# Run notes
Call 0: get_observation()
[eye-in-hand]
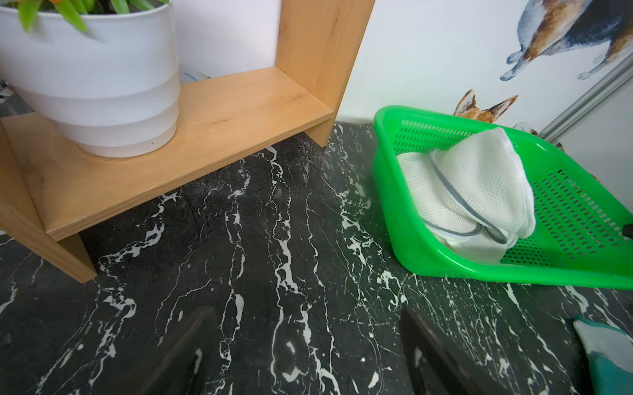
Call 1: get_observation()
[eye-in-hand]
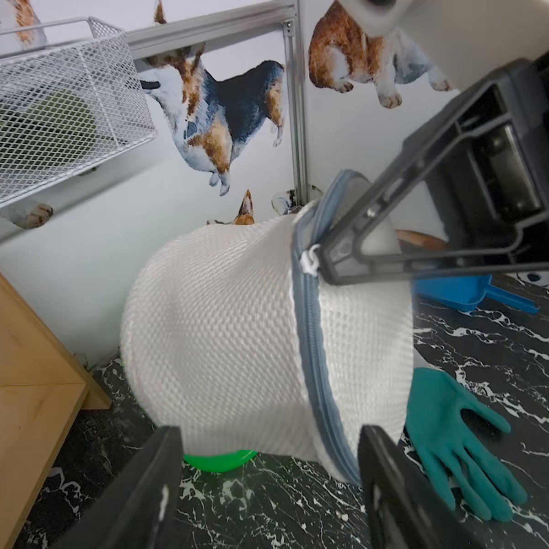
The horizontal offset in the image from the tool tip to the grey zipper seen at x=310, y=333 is 1.5cm to the right.
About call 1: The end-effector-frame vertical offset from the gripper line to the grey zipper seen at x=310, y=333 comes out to 1.1cm up.
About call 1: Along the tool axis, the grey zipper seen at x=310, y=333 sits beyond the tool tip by 3.7cm.
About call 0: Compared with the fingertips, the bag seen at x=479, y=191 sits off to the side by 22.5cm to the right.
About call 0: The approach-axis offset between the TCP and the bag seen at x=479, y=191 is 19.9cm.
